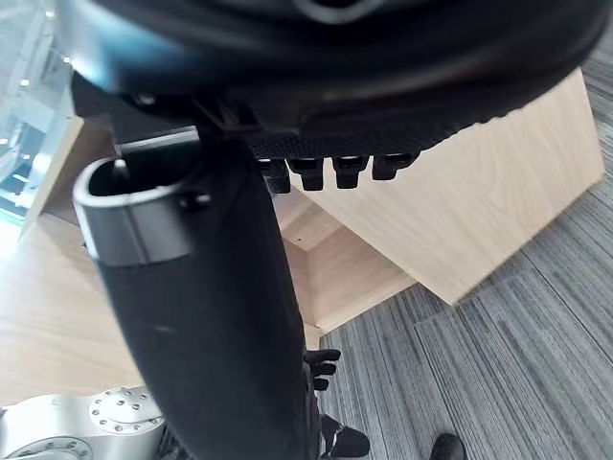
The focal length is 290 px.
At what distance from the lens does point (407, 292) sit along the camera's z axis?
83.9 cm

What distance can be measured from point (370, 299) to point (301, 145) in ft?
2.846

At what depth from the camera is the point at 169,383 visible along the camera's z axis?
6.1 cm

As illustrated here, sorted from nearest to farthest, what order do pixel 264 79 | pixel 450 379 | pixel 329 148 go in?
pixel 264 79 → pixel 329 148 → pixel 450 379

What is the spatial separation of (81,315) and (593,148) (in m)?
1.044

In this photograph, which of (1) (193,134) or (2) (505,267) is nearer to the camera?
(1) (193,134)

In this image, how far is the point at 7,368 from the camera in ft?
1.433

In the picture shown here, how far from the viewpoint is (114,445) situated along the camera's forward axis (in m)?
0.233

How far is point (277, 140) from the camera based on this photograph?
61mm

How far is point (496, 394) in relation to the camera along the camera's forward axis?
23.33 inches

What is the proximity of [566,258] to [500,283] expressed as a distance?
0.135 metres

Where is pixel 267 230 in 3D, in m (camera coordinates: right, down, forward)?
(-0.011, -0.001, 0.068)

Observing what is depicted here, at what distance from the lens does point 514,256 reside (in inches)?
26.91

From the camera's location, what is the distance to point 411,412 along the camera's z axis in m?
0.689

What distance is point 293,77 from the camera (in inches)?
1.81

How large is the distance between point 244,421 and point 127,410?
0.256 metres

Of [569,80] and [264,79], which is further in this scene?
[569,80]

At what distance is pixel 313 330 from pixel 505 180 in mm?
680

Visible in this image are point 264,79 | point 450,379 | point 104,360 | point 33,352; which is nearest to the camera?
point 264,79

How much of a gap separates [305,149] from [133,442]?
0.299 m

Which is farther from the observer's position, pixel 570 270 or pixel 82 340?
pixel 570 270

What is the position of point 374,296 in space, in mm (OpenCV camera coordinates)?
(187, 190, 878)

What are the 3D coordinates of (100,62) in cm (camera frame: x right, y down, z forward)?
(-3.3, -2.6, 4.4)
